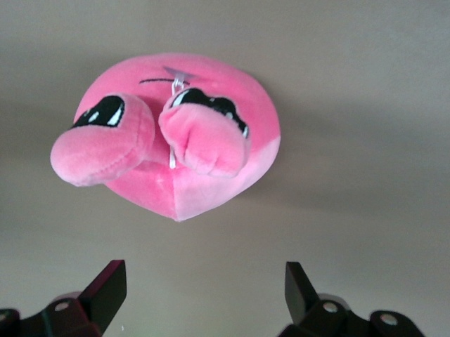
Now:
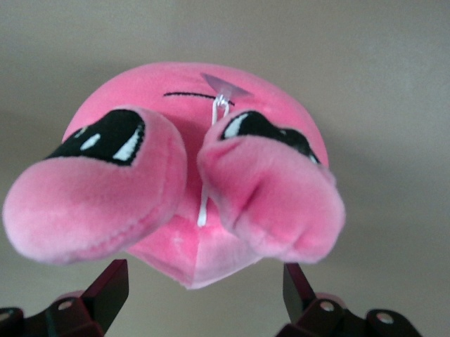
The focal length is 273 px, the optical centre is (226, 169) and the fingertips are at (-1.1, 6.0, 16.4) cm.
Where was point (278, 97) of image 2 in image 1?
[224, 75]
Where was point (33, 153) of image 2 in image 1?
[50, 138]
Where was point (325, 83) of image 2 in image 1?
[277, 57]
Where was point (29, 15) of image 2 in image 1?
[31, 25]
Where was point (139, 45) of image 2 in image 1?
[123, 40]
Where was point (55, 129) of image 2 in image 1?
[64, 117]
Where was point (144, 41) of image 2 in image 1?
[126, 36]
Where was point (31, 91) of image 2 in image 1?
[41, 87]
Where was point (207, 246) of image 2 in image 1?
[179, 182]
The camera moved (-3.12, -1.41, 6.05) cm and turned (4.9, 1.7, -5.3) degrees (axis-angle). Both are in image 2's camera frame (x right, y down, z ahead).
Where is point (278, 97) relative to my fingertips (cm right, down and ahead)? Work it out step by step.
Same point in image 1: (224, 75)
Lens distortion: small
Without the rotation = (224, 75) rotated by (-4.9, -1.7, 5.3) degrees = (223, 100)
Parallax in x = 223 − 278 = -55 px
Pixels from centre = 223 − 226 = -3 px
Depth = (focal length × move right − pixels from centre × move ahead) / parallax = (273 × (-3.12) − (-3) × 6.05) / (-55) = (-851.76 − (-18.15)) / (-55) = -833.61 / (-55) = 15.2 cm
Right of the camera = (x − centre x) × depth / focal length = (278 − 226) × 15.2 / 273 = 2.9 cm
Down from the camera = (y − centre y) × depth / focal length = (97 − 169) × 15.2 / 273 = -4.0 cm
From the fingertips = (right, down, depth) − fingertips = (2.9, -4.0, 15.2) − (-1.1, 6.0, 16.4) = (4.0, -10.0, -1.2) cm
Would closing now pinch that exact spot? no
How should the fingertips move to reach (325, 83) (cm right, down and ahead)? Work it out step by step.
Same point in image 1: (277, 57)
Lens distortion: small
Without the rotation = (277, 57) rotated by (-4.9, -1.7, 5.3) degrees = (276, 88)
Parallax in x = 276 − 325 = -49 px
Pixels from centre = 276 − 226 = 50 px
Depth = (focal length × move right − pixels from centre × move ahead) / parallax = (273 × (-3.12) − 50 × 6.05) / (-49) = (-851.76 − 302.5) / (-49) = -1154.26 / (-49) = 23.6 cm
Right of the camera = (x − centre x) × depth / focal length = (325 − 226) × 23.6 / 273 = 8.6 cm
Down from the camera = (y − centre y) × depth / focal length = (83 − 169) × 23.6 / 273 = -7.4 cm
From the fingertips = (right, down, depth) − fingertips = (8.6, -7.4, 23.6) − (-1.1, 6.0, 16.4) = (9.7, -13.4, 7.2) cm
Would closing now pinch that exact spot? no
